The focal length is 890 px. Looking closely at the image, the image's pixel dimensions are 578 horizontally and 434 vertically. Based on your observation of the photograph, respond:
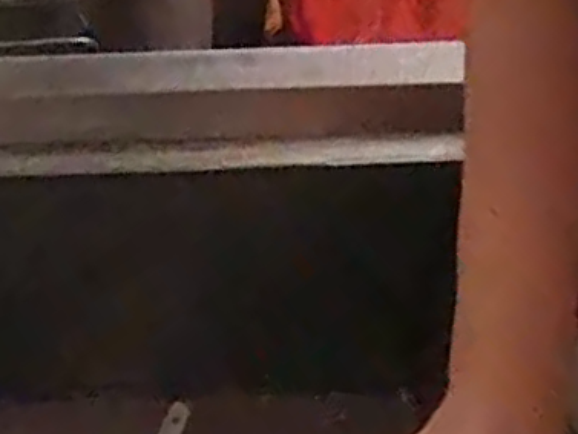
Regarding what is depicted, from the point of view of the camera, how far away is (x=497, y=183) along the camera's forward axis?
407mm

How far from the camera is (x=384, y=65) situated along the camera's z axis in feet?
1.75

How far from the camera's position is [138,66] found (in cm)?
52.2

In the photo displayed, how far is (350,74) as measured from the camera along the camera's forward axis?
52.8 centimetres

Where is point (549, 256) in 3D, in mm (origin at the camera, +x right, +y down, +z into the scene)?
(107, 15, 395)

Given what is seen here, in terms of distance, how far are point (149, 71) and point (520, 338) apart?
0.836 ft

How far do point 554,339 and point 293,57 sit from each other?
0.745ft

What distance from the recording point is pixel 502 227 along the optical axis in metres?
0.40

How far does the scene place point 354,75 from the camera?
52.9cm

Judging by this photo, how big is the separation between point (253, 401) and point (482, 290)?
27.6 centimetres

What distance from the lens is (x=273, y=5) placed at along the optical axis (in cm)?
131.1

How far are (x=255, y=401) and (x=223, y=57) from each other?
0.25 meters

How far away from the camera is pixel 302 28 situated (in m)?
1.33

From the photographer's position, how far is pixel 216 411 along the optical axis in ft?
2.06

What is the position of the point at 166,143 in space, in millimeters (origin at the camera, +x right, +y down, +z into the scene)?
(-70, -42, 508)

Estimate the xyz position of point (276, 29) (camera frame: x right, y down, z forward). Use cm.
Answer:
(-1.7, -28.0, 132.6)

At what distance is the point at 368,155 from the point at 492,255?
0.13m
